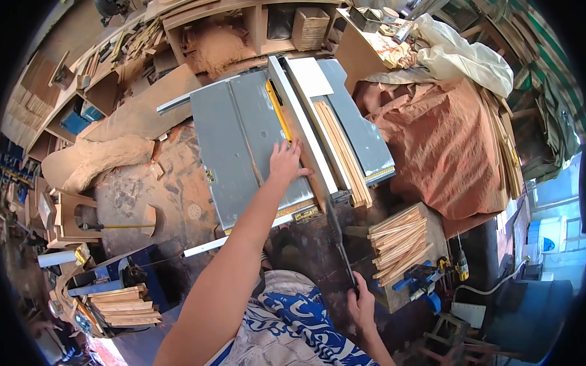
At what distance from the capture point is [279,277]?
0.600m

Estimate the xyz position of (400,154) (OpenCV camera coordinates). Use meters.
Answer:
(0.717, -0.193, 1.166)

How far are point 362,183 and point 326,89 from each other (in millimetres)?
394

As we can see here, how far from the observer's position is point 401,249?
99.0 cm

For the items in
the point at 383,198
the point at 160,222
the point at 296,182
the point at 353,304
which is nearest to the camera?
the point at 353,304

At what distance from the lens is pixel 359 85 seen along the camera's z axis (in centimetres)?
115.3

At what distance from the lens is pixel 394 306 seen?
3.128ft

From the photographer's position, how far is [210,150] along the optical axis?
2.064 feet

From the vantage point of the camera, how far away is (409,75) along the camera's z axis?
33.07 inches

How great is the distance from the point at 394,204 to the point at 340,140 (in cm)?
141.9

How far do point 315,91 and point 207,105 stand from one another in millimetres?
416

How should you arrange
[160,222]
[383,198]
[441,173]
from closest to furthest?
[441,173] < [160,222] < [383,198]

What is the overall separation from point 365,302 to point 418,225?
2.874 ft

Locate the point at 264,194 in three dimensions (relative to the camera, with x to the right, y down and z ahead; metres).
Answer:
(-0.062, 0.024, 0.420)

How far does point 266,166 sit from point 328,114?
0.938ft

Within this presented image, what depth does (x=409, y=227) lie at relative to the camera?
3.379 feet

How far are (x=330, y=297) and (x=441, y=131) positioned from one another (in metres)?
1.474

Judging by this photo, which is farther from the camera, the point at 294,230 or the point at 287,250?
the point at 294,230

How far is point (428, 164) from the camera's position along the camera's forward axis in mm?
945

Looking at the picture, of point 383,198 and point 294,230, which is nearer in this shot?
point 294,230

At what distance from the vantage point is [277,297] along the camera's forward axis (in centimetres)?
41.8

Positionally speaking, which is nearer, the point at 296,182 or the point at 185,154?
the point at 296,182

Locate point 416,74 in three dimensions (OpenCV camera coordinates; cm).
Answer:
(68.8, -61.7, 81.7)
